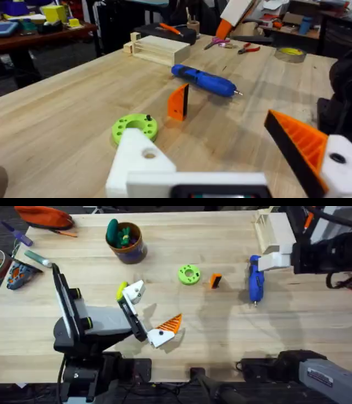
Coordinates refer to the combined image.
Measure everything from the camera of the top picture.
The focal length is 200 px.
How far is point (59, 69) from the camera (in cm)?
254.0
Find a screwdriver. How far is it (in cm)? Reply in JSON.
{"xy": [204, 80], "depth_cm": 53.5}
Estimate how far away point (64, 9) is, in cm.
150.1
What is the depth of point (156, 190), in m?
0.104
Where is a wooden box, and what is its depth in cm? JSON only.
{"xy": [159, 49], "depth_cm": 69.5}
